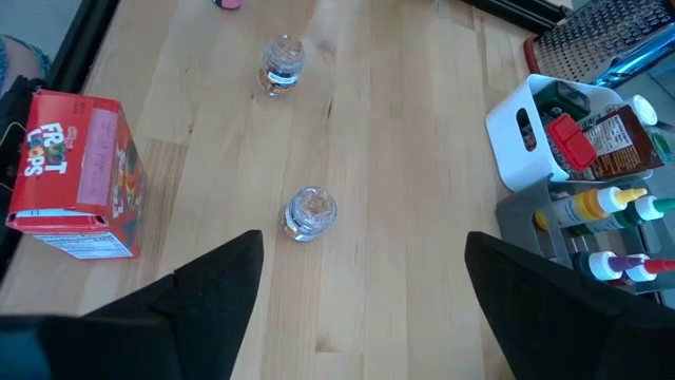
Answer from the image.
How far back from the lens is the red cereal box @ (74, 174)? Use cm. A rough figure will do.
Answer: 17 cm, roughly.
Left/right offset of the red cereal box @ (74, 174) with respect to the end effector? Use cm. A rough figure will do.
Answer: About 14 cm to the left.
